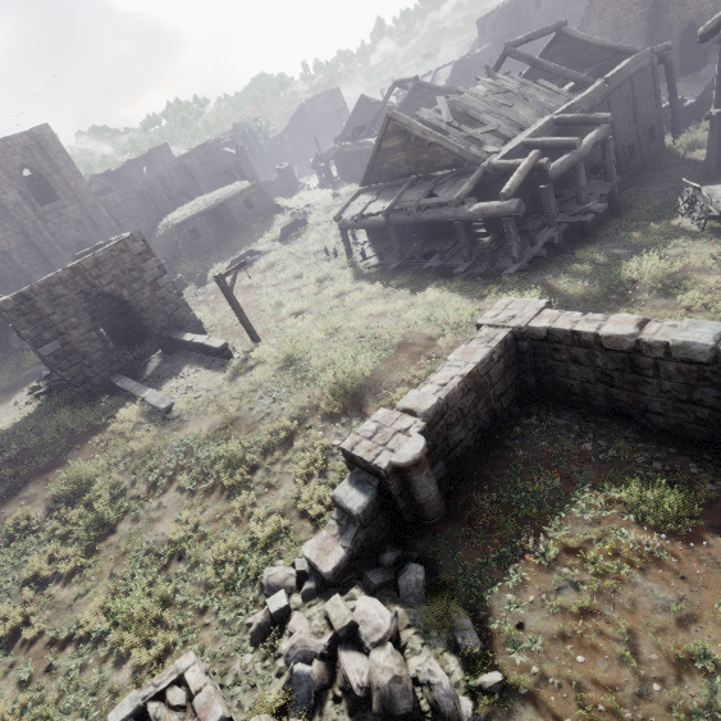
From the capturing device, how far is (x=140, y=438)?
12.9 m

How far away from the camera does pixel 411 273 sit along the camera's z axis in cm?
2011

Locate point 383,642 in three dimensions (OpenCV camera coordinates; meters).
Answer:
(0.34, 4.22, 6.11)

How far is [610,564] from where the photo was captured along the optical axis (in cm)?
675

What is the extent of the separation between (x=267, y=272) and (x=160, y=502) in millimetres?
18652

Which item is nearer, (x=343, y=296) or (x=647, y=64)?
(x=343, y=296)

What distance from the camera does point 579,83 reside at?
21.3 metres

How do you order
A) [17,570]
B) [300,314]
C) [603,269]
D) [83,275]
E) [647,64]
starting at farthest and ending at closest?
[647,64]
[300,314]
[83,275]
[603,269]
[17,570]

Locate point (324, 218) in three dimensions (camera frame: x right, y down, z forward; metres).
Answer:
(-2.83, -11.09, 32.00)

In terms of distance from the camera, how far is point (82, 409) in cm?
1491

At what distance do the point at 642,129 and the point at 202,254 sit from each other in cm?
2979

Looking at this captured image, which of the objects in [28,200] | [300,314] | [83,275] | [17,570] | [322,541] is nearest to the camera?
[322,541]

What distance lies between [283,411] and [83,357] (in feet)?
33.8

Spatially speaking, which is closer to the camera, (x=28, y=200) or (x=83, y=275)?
(x=83, y=275)

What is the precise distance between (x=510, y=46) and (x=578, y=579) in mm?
26614

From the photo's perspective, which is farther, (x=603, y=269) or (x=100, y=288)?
(x=100, y=288)

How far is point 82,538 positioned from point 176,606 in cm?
393

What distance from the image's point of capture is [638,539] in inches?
274

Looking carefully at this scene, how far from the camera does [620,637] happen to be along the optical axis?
5916 millimetres

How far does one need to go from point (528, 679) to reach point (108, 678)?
7134 mm

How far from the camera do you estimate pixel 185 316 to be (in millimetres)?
19670

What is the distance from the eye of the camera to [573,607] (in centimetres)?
629

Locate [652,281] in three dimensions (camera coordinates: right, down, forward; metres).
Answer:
(9.22, -2.51, 13.17)
